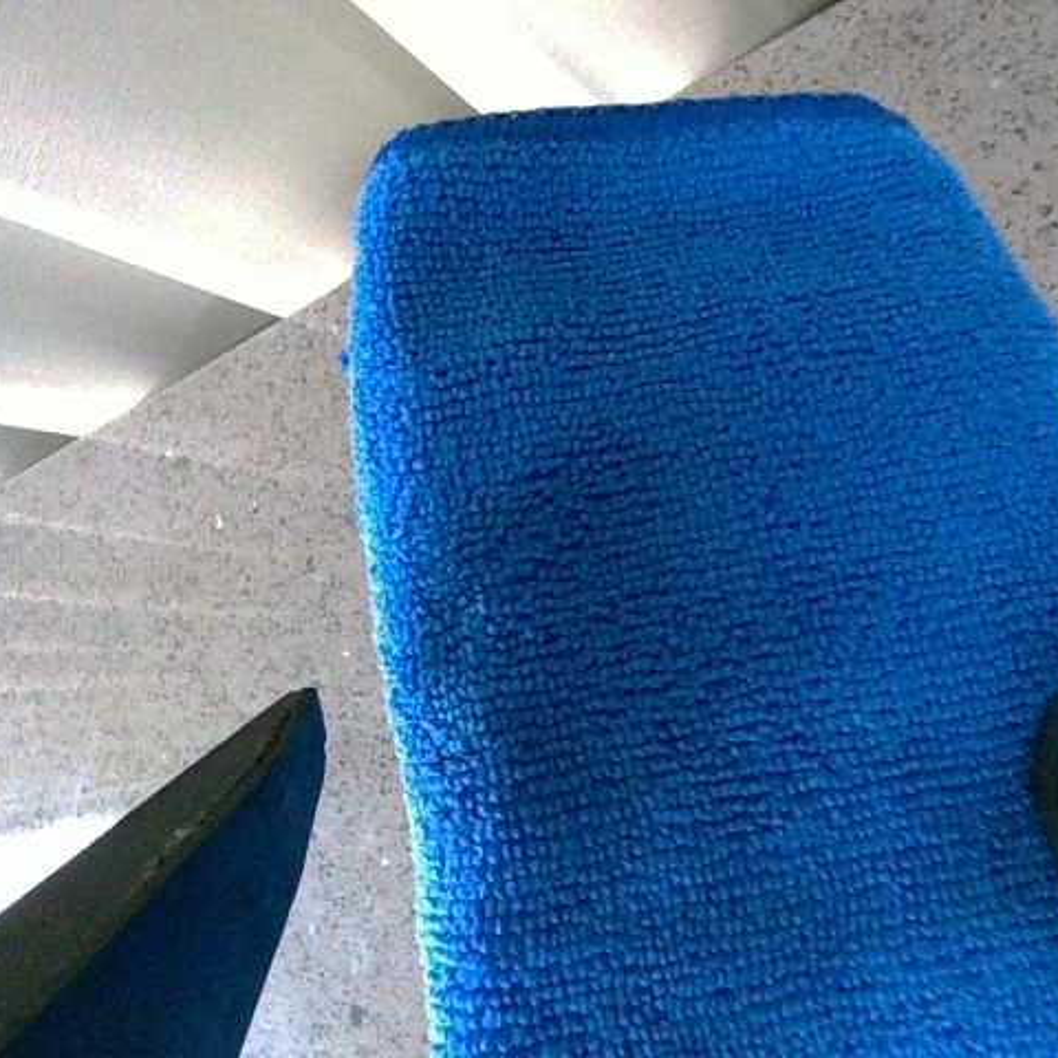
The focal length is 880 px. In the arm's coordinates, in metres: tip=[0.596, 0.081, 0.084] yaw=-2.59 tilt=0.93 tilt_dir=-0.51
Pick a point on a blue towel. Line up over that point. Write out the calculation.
Blue towel: pixel (737, 545)
Where the gripper would land: (666, 727)
Error right in the image ≈ 0.007 m
Error up in the image ≈ 0.023 m
Image right, in the arm's axes = (cos(yaw), sin(yaw)) = (cos(-2.59), sin(-2.59)) = (-0.852, -0.524)
Image up, in the arm's axes = (-sin(yaw), cos(yaw)) = (0.524, -0.852)
Move = error right × image right + error up × image up = 0.007 × (-0.852, -0.524) + 0.023 × (0.524, -0.852) = (0.006, -0.023) m
New position = tip + move = (0.596, 0.081) + (0.006, -0.023) = (0.602, 0.058) m
Length of the move = √(0.006² + (-0.023)²) = 0.024 m
Lined up to begin with (within 0.02 m)? 0.024 ≥ 0.02, so no
